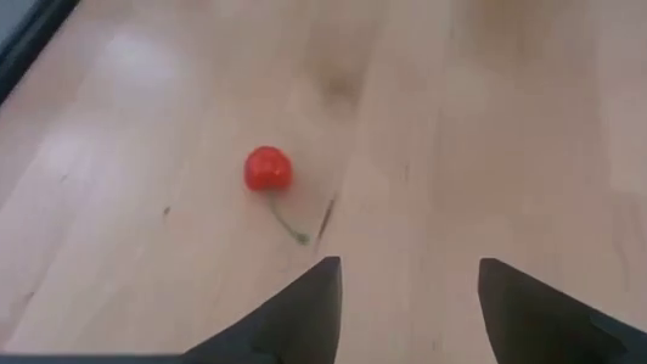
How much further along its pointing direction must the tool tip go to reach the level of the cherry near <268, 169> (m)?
Roughly 0.108m.
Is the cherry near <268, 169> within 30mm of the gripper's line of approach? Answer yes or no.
No.
